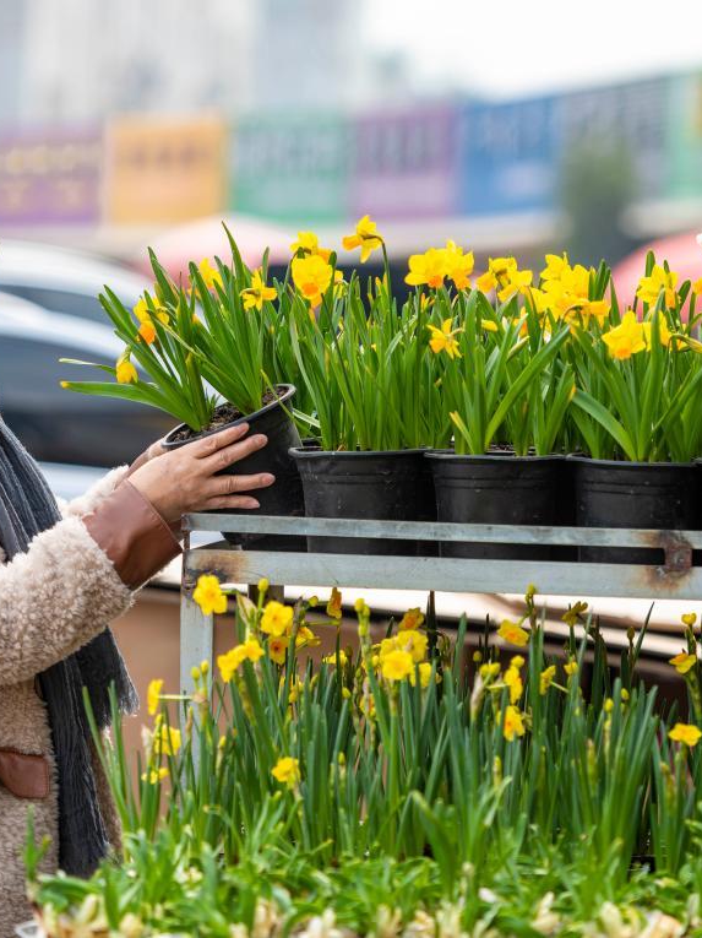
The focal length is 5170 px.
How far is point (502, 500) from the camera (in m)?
5.52
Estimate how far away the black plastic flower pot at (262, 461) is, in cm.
562.4
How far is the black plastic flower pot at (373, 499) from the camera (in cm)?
554.5
